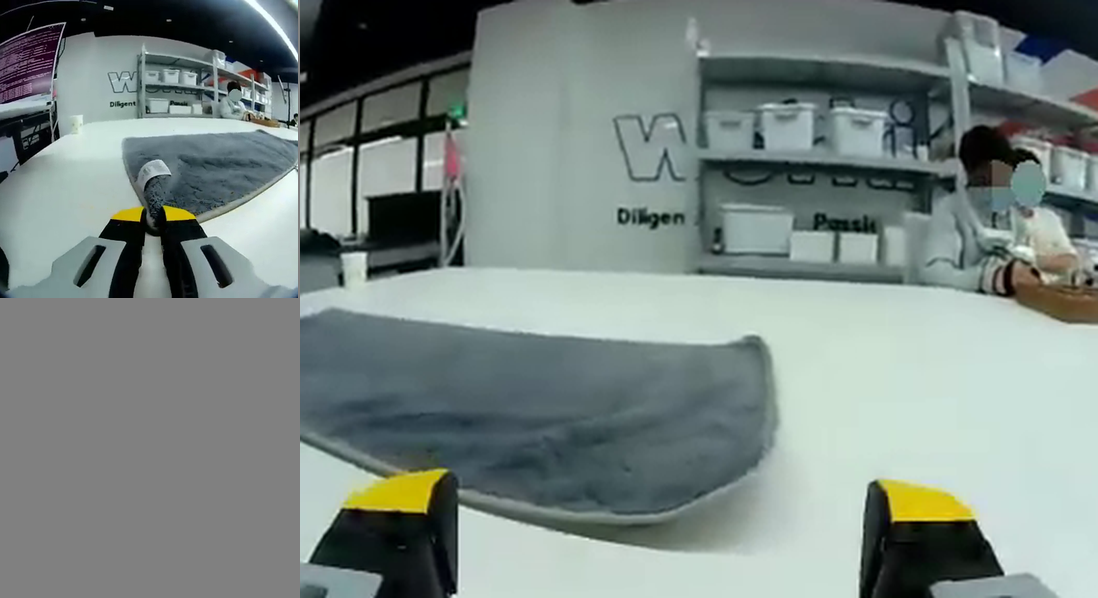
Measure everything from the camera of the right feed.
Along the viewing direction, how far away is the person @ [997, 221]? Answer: 1325 millimeters, roughly.
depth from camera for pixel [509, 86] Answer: Depth: 2635 millimeters.
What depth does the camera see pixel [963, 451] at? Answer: About 275 millimeters from the camera.
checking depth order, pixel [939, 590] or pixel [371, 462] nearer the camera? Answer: I'd say pixel [939, 590].
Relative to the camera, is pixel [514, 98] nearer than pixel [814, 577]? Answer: nope
